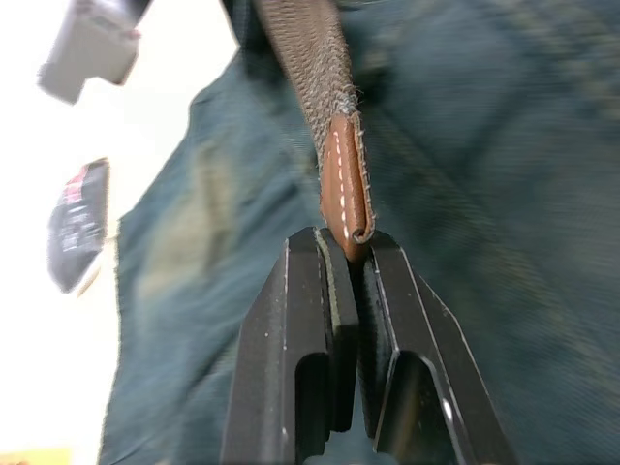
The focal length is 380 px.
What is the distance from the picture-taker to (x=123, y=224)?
41.2 centimetres

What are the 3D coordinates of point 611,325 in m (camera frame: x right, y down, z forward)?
(0.077, 0.024, 0.096)

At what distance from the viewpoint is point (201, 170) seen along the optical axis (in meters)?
0.318

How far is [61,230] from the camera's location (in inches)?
21.67

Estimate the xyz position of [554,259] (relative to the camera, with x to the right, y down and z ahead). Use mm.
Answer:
(71, 8, 109)

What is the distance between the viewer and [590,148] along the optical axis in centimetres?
11.0

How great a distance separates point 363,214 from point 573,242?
0.236ft

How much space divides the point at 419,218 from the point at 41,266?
1.792 ft

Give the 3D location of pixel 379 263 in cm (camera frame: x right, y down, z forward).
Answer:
(1.3, 0.6, 7.1)

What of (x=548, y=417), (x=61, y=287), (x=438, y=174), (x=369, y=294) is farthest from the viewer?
(x=61, y=287)

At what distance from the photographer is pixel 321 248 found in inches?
2.97

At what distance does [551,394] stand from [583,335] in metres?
0.018

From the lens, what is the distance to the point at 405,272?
70 mm

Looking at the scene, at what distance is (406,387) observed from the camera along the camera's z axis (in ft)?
0.198

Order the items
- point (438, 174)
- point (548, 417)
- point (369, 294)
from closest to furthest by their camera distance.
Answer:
point (369, 294) → point (548, 417) → point (438, 174)

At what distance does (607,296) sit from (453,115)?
8.1 centimetres

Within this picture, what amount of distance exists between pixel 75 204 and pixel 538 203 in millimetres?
627

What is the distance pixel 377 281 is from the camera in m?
0.069

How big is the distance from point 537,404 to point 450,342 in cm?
6.7

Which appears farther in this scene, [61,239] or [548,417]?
[61,239]

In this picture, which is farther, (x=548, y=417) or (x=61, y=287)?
(x=61, y=287)

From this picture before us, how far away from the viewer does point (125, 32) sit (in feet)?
1.976

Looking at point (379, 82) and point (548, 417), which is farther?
point (379, 82)
